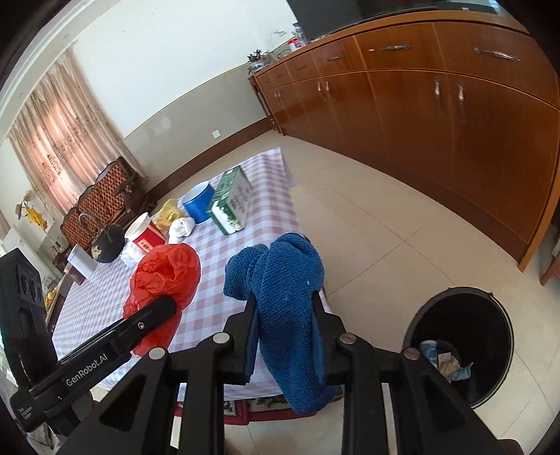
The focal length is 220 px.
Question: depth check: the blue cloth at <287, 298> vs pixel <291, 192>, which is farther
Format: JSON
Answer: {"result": "pixel <291, 192>"}

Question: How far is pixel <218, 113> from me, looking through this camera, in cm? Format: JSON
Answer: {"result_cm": 220.8}

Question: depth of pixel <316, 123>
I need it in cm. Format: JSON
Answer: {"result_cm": 134.4}

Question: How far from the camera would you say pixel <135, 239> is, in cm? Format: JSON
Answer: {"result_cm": 35.0}

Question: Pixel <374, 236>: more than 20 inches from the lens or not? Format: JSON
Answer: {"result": true}

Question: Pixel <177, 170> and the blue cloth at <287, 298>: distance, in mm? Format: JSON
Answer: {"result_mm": 2849}

